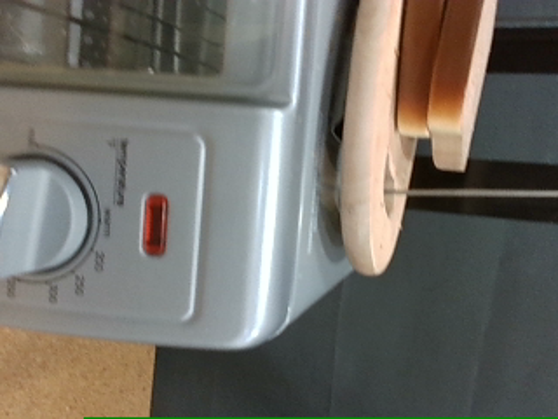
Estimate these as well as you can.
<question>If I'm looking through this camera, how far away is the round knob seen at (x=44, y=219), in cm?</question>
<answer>15.7</answer>
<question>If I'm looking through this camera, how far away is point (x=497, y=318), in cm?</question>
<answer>44.7</answer>
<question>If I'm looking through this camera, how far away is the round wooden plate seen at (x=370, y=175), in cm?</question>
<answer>17.4</answer>
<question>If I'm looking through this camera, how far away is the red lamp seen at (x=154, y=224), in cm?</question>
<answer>16.3</answer>
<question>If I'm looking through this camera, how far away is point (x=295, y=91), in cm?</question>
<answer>16.4</answer>
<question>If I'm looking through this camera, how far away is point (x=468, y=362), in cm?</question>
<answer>45.8</answer>
